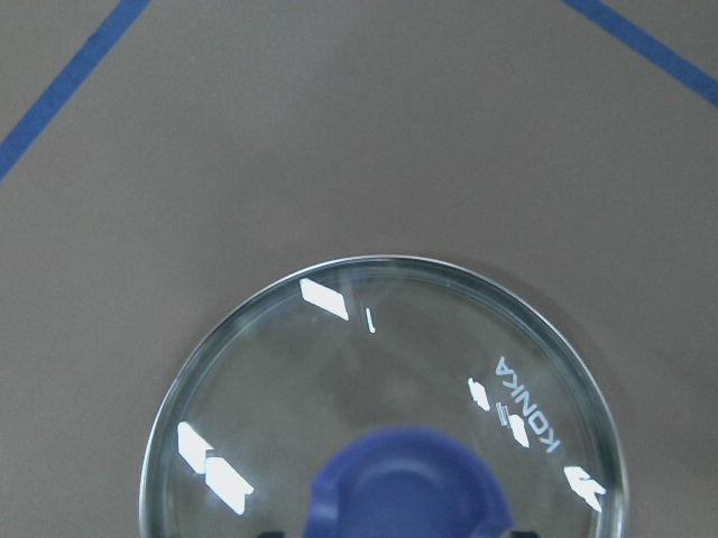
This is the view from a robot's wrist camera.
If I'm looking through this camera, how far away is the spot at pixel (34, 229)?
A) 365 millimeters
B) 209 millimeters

B

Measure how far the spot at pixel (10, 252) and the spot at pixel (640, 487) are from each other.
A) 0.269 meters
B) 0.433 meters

A

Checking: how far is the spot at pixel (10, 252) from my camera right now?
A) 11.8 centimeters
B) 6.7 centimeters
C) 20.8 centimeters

C

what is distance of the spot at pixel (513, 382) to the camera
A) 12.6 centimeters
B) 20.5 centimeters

B

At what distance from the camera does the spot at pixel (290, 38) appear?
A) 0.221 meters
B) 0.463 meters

A

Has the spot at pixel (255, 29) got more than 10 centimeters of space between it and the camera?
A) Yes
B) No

A

